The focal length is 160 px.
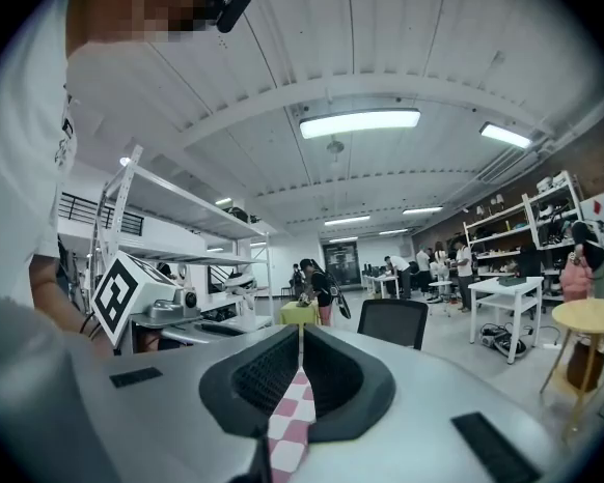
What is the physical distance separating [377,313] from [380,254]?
14.849 feet

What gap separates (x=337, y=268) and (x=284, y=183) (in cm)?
334.7

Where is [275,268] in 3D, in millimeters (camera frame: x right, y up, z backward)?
(-896, -930, -5193)

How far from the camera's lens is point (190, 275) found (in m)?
3.808

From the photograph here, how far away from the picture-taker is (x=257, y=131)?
1653mm

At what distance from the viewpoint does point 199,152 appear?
1.739 meters

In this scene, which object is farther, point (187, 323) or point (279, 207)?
point (279, 207)

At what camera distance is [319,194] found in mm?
3244

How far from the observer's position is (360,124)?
1.278 meters

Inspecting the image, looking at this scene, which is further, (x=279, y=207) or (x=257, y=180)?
(x=279, y=207)

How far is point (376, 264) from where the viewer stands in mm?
4983

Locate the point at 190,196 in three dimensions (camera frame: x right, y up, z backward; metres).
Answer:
(-0.854, 0.353, -1.035)

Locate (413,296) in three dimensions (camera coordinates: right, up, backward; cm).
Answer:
(369.0, -180.5, -436.7)

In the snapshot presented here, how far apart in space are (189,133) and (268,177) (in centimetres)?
146.2

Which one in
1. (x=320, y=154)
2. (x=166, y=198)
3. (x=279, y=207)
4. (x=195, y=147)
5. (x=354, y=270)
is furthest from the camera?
(x=354, y=270)

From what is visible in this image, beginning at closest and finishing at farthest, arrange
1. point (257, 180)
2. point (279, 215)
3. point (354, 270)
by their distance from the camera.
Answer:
point (257, 180) → point (279, 215) → point (354, 270)

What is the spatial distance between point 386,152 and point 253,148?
200.9cm

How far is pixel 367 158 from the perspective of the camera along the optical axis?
228.9cm

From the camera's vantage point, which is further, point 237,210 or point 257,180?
point 257,180

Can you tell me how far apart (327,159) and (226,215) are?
1745 mm

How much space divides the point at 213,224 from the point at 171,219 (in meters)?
0.454

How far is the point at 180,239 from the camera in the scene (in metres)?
3.685

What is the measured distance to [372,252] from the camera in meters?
4.967
